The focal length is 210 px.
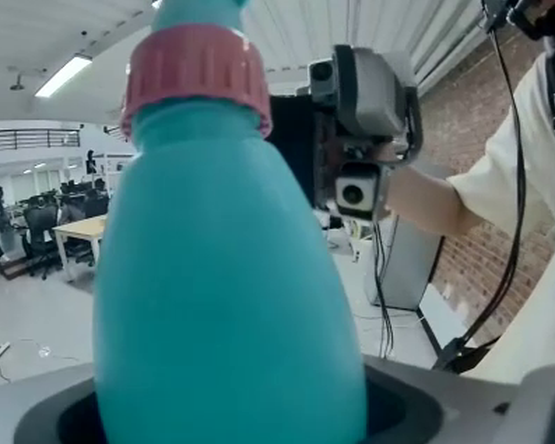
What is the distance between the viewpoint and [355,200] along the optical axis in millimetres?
195

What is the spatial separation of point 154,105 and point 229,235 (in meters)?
0.061

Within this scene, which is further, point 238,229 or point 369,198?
point 369,198

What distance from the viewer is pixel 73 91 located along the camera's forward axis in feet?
6.952

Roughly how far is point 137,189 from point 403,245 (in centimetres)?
229.2

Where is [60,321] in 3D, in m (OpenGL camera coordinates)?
(-2.044, -0.904, -1.220)

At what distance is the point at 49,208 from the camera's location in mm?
1955

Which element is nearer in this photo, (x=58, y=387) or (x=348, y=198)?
(x=58, y=387)

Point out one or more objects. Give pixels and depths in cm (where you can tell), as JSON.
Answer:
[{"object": "teal spray bottle", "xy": [224, 356], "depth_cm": 4.5}, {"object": "pink collar", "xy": [197, 70]}]

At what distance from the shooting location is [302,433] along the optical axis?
43 millimetres

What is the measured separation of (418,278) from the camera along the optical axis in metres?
2.020

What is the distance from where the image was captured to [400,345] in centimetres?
158.1

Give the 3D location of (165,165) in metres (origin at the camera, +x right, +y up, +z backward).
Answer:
(-0.035, 0.019, -0.061)

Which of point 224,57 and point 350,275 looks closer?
point 224,57

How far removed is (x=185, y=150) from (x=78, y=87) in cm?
405.2

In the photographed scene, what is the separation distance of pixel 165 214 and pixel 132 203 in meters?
0.014

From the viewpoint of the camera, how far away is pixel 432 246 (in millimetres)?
1952

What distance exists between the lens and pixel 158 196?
5.7 centimetres
